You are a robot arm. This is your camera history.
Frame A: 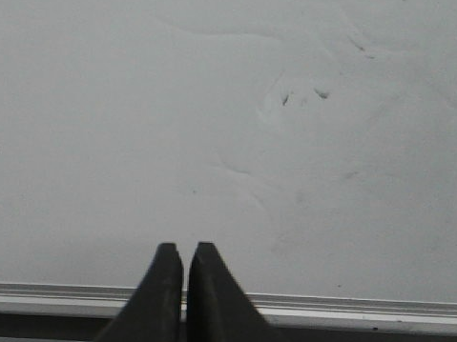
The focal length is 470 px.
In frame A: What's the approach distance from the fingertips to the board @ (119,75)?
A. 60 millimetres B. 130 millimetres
B
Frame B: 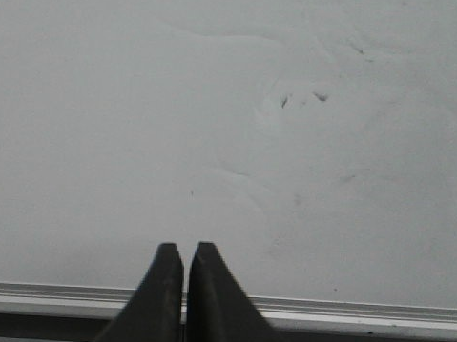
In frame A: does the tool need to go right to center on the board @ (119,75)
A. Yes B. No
B
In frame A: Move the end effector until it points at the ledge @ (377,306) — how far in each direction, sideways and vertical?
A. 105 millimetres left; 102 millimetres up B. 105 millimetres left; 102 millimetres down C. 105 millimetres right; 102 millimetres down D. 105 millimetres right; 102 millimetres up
C
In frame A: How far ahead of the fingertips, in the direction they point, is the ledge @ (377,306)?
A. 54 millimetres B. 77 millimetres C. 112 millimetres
C
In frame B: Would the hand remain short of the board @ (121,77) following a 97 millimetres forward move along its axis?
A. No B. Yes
B
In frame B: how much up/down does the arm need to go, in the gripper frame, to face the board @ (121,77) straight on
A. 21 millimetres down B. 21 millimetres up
B
